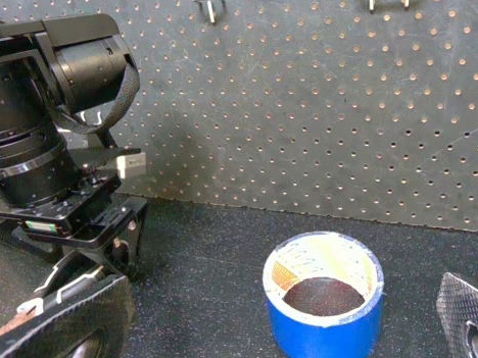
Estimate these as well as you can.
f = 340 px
**How far ahead, along the approach direction, is the tape roll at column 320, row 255 from the gripper fingers?
[A] 26.0 centimeters
[B] 9.0 centimeters
[C] 5.3 centimeters
[D] 15.3 centimeters**
[D]

**Does the end effector need a leftward or rightward shift to align with the pegboard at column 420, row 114?
[A] left
[B] right**
[B]

**What distance is the pegboard from the camera at?
[A] 18.9 centimeters
[B] 31.4 centimeters**
[B]

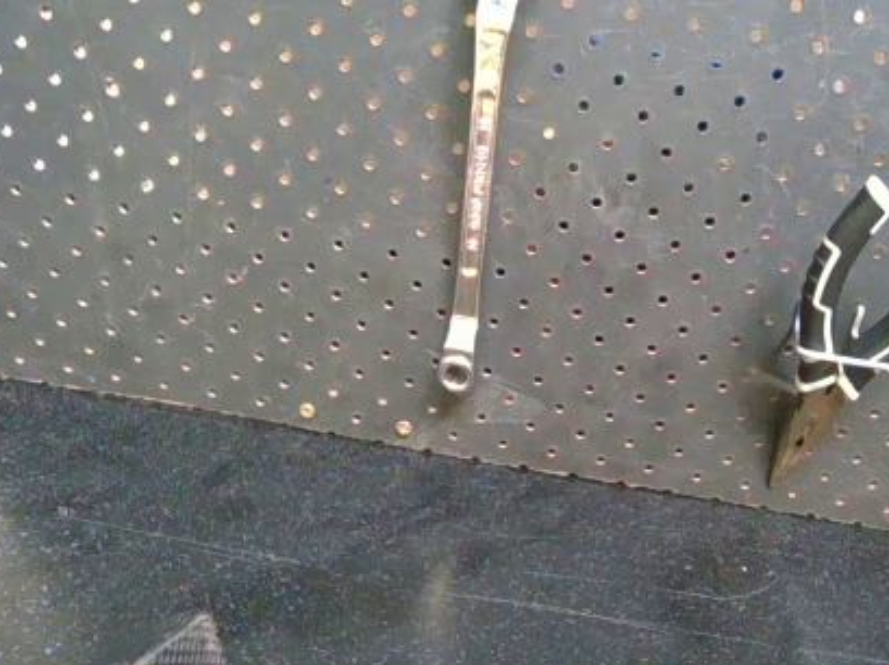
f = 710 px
**How far ahead, along the approach direction, is the pliers from the gripper fingers?
[A] 9.4 centimeters
[B] 21.6 centimeters
[C] 6.2 centimeters
[D] 14.3 centimeters**
[B]

**Does the end effector need a leftward or rightward shift to align with the silver wrench?
[A] left
[B] right**
[A]

**What distance is the silver wrench from the camera at?
[A] 29.9 centimeters
[B] 15.3 centimeters**
[A]

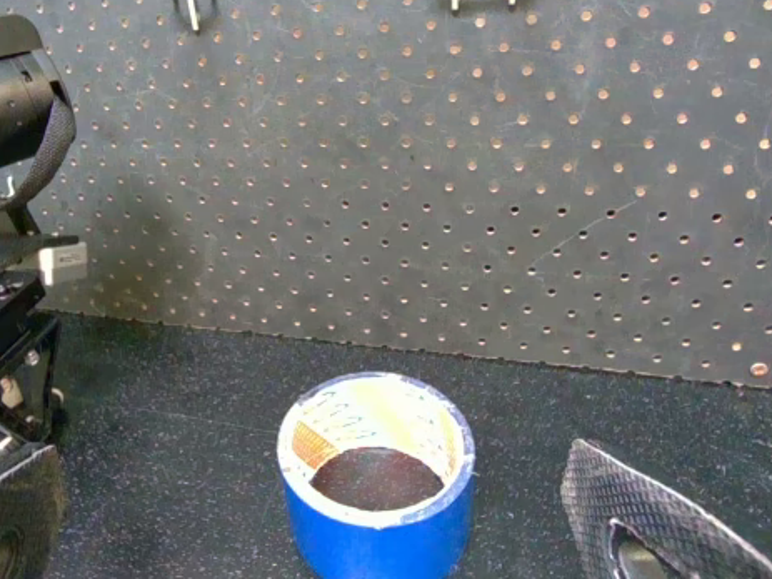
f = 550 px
**How far ahead, along the approach direction, is the pegboard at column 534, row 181 from the gripper fingers?
[A] 23.4 centimeters
[B] 43.1 centimeters
[C] 79.4 centimeters**
[A]

**Does the end effector need a leftward or rightward shift to align with the pegboard?
[A] left
[B] right**
[B]

**What distance is the tape roll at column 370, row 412 from the camera at?
[A] 18.1 centimeters
[B] 29.3 centimeters**
[B]

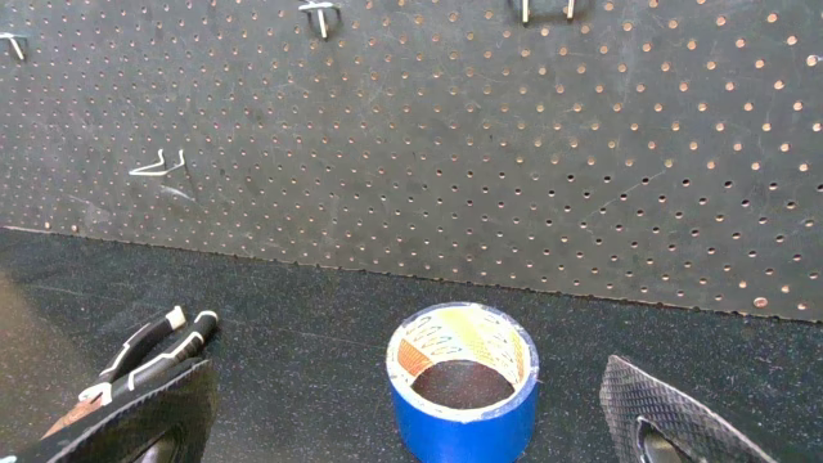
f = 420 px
**How far ahead, along the approach direction, is the pegboard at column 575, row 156 from the gripper fingers?
[A] 69.6 centimeters
[B] 13.6 centimeters
[C] 23.5 centimeters
[D] 40.4 centimeters**
[C]

**Does the end effector need a leftward or rightward shift to align with the pegboard?
[A] right
[B] left**
[A]

**What distance is the tape roll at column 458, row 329 from the camera at?
[A] 8.1 centimeters
[B] 55.0 centimeters
[C] 15.3 centimeters
[D] 29.0 centimeters**
[D]

